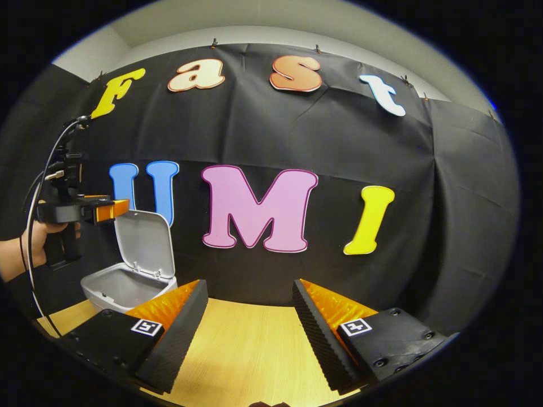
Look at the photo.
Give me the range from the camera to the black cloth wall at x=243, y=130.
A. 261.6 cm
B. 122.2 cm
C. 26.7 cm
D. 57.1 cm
D
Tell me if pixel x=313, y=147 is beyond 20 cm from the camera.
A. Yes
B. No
A
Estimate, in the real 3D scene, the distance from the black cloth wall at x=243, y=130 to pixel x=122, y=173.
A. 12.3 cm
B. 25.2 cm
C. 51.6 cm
C
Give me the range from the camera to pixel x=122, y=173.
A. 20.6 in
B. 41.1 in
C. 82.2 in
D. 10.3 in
A
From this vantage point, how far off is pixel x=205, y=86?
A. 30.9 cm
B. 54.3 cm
B
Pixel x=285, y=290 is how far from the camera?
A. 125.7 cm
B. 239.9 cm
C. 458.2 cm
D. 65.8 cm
D
